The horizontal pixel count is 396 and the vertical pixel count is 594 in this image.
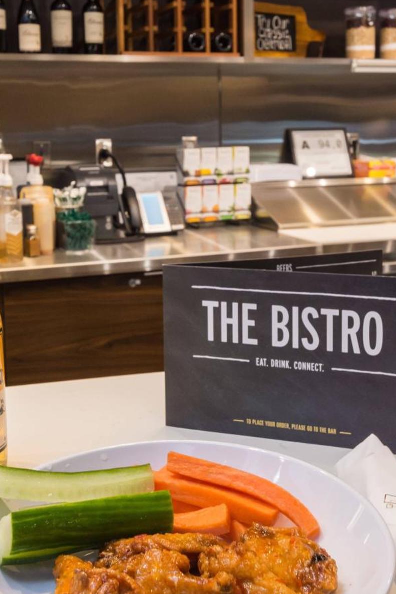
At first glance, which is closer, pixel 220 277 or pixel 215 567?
pixel 215 567

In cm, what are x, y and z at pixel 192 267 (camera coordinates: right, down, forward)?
(-1, -4, 111)

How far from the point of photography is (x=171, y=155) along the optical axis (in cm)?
362

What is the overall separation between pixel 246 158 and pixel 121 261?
924 mm

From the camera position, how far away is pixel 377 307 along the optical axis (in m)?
1.02

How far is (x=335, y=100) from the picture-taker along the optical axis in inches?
152

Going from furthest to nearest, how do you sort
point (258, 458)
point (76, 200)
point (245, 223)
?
1. point (245, 223)
2. point (76, 200)
3. point (258, 458)

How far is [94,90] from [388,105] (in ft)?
4.78

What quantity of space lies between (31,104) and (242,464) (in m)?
2.73

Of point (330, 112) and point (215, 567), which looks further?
point (330, 112)

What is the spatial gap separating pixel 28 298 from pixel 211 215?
3.30ft

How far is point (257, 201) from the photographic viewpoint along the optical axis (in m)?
3.44

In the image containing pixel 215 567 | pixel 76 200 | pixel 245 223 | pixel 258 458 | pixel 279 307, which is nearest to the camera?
pixel 215 567

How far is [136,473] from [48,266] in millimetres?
1877

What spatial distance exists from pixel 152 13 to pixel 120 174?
2.11ft

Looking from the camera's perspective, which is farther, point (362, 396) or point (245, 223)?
point (245, 223)

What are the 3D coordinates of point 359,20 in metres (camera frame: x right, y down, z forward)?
(0.70, -1.20, 3.53)

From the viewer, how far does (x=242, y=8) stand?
3.20 m

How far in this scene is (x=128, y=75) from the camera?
11.4 feet

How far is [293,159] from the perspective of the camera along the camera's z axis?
12.2ft

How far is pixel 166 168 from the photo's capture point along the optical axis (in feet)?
11.9

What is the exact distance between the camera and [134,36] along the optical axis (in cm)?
318

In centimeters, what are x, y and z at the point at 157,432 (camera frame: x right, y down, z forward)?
(-6, 19, 114)
